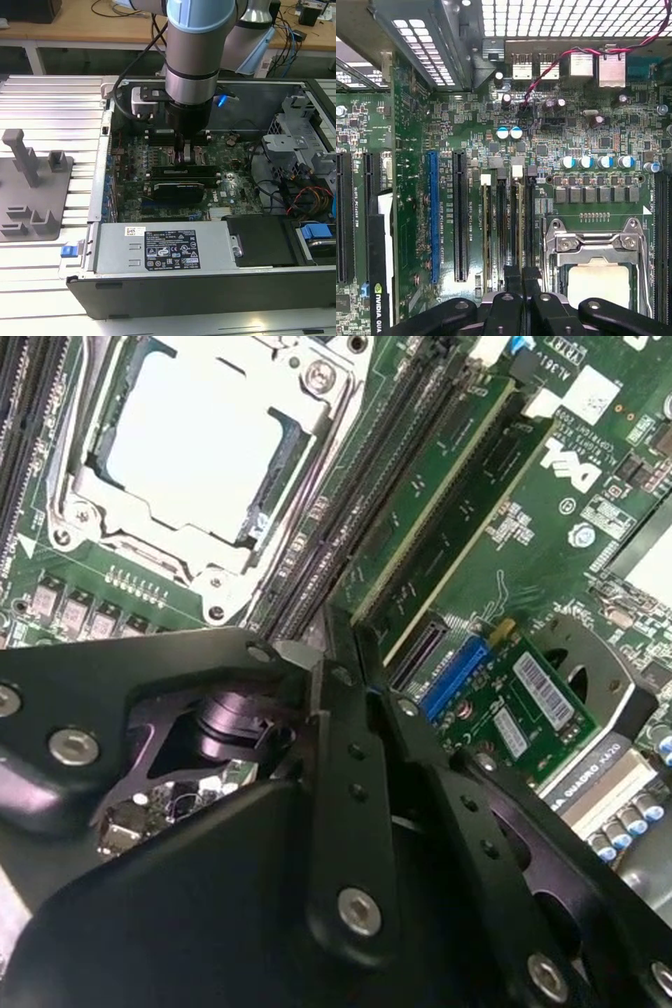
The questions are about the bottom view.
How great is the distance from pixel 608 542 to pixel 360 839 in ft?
0.507

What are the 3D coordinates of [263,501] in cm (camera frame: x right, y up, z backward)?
(-2.2, 5.2, -16.9)

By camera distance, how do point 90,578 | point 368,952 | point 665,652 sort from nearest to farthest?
point 368,952
point 90,578
point 665,652

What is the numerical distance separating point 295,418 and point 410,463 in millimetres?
38

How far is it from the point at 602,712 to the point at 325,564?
9.4cm

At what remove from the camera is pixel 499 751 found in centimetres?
16.4

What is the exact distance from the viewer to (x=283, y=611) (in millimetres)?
192

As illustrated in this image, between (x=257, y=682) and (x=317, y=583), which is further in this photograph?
(x=317, y=583)

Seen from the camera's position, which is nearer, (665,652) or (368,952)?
(368,952)

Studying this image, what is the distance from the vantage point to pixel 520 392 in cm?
15.1

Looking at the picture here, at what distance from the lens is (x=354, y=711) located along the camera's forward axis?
0.119 meters

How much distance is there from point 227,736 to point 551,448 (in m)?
0.133

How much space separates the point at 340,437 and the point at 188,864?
0.135 metres

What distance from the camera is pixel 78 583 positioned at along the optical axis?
184 millimetres

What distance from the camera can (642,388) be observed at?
6.47 inches

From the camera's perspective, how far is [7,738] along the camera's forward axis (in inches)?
2.61

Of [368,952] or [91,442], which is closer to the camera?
[368,952]

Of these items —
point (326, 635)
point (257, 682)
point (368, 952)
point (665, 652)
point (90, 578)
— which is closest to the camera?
point (368, 952)

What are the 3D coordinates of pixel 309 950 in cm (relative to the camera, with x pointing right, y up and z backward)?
(-0.3, -3.1, -6.1)

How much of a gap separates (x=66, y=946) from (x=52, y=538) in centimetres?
15.6

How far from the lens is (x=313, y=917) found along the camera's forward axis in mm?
62

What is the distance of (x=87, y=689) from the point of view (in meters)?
0.081

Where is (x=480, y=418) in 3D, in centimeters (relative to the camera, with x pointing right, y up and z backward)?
(3.8, 6.7, -14.8)
